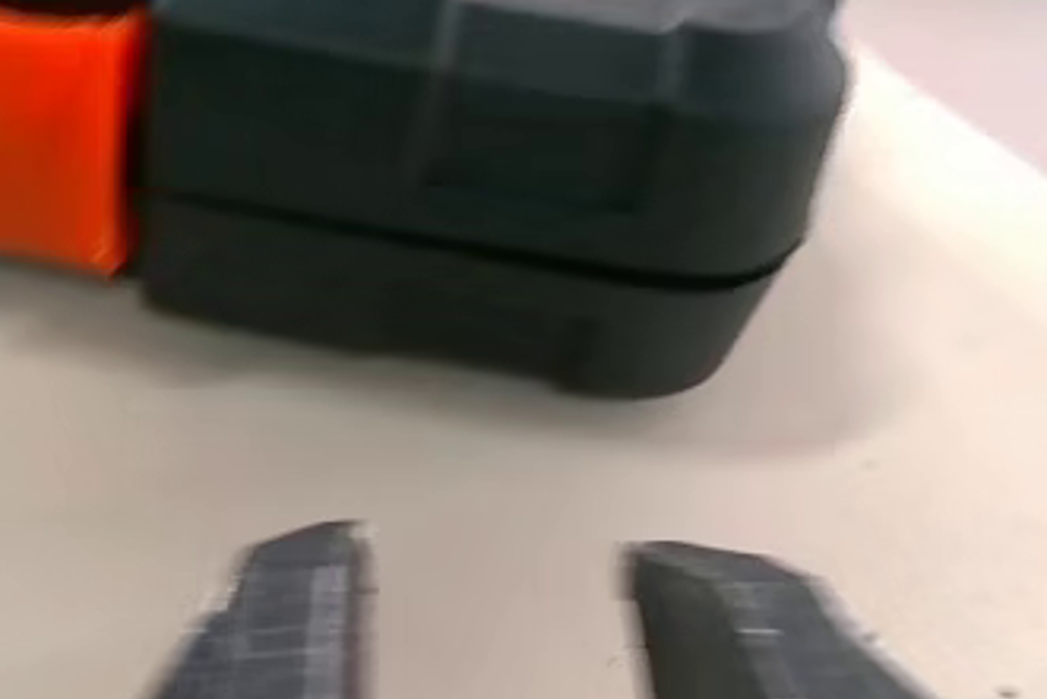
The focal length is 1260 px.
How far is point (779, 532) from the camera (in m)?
0.196
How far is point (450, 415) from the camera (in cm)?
20.0
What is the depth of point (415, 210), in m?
0.179
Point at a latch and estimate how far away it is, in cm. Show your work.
Pixel: (17, 118)
Opposite edges: (10, 254), (29, 14)
Apparent size = √((29 - 10)² + (254 - 14)²) = 241 px
Actual size ≈ 3.5 cm
Distance from the camera = focal length · actual size / apparent size = 1260 · 3.5 / 241 = 18.3 cm
